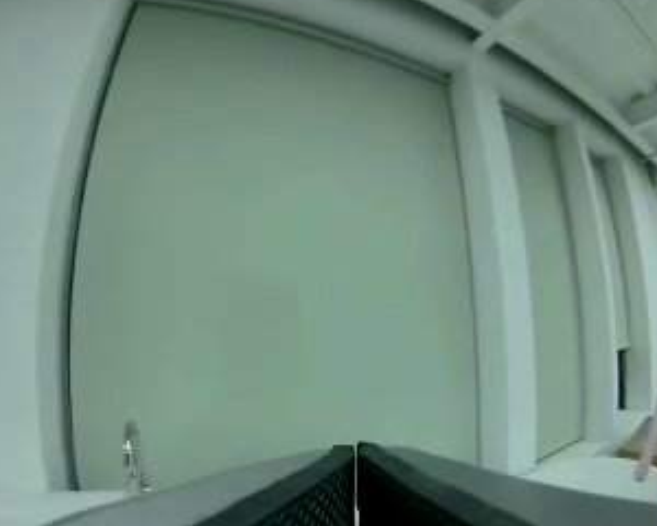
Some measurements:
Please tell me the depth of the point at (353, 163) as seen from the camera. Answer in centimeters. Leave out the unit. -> 130.3
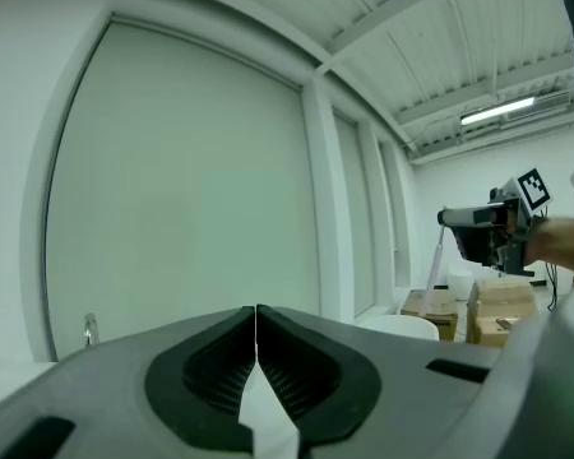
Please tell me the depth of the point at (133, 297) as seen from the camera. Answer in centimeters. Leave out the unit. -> 60.6
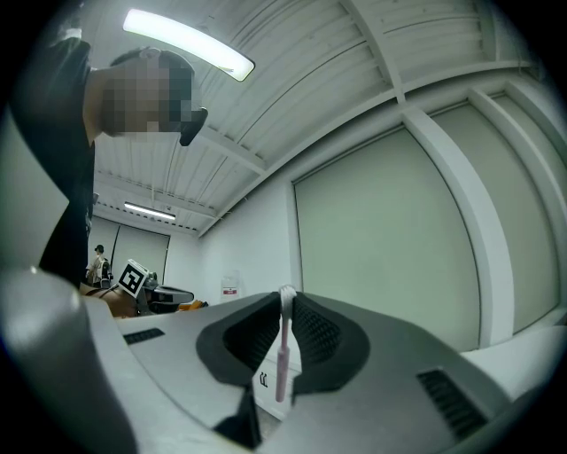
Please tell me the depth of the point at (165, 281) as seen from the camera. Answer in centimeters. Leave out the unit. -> 303.6
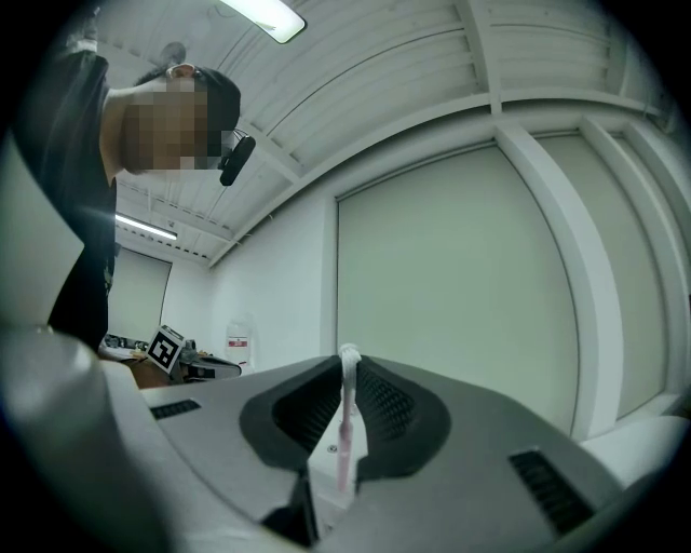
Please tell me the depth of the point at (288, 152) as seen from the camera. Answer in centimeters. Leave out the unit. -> 133.4
